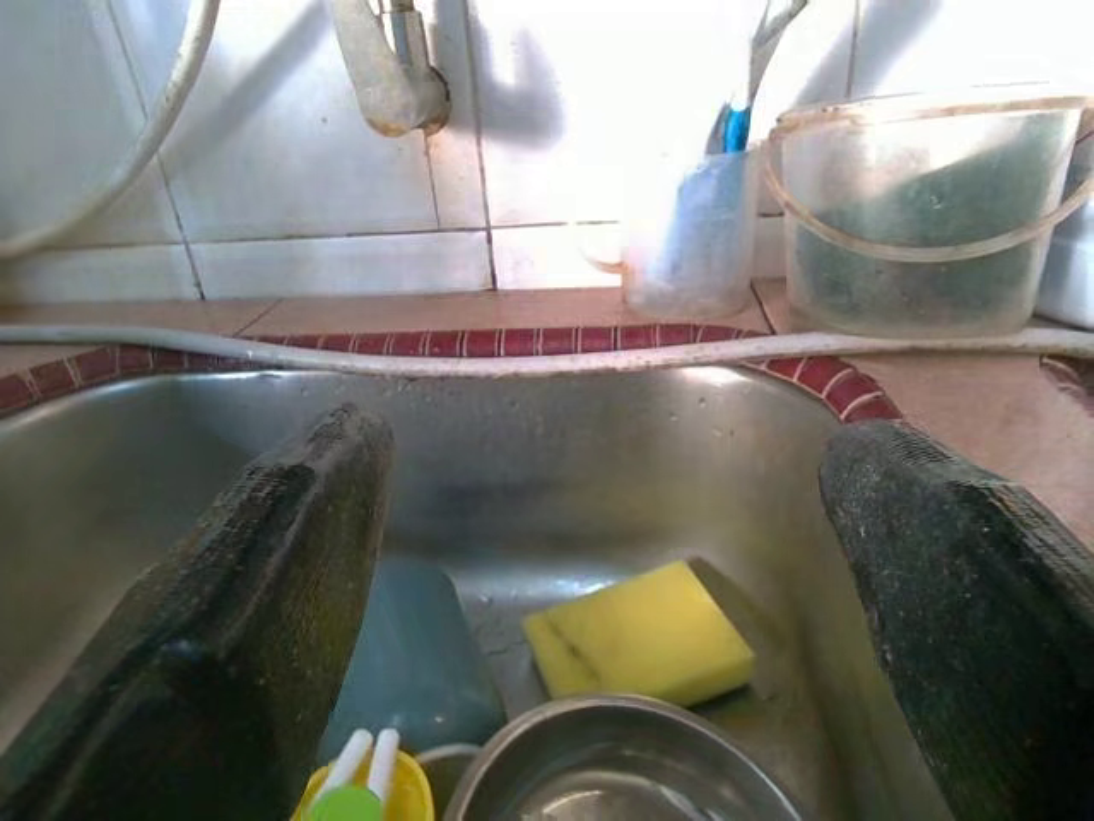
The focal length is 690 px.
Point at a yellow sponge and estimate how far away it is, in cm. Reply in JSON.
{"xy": [640, 633], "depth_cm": 33.4}
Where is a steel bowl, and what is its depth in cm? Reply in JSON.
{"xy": [624, 760], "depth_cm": 27.2}
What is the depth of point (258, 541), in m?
0.065
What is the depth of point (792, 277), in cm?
30.3
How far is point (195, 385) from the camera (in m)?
0.355
